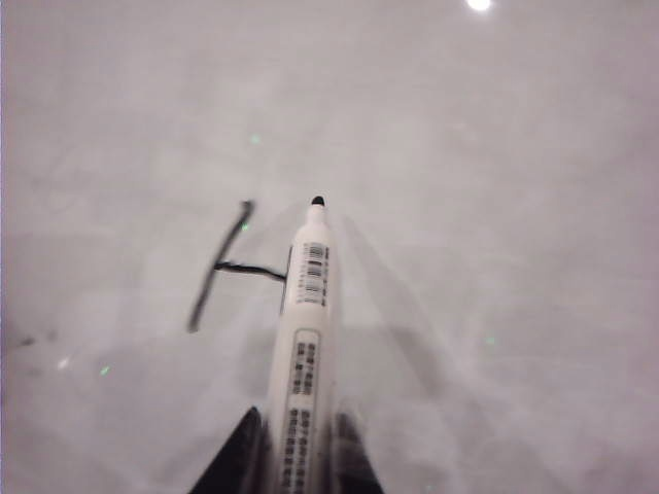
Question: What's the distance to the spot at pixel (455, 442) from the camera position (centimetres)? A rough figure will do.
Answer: 19 centimetres

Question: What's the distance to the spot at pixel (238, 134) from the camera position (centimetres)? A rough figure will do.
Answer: 18 centimetres

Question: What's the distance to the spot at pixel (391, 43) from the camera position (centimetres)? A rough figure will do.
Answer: 16 centimetres

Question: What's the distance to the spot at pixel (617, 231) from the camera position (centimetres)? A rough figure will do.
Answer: 16 centimetres

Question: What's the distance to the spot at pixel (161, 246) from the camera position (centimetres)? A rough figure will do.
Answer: 20 centimetres

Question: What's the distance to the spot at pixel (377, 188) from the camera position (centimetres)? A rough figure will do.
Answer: 17 centimetres

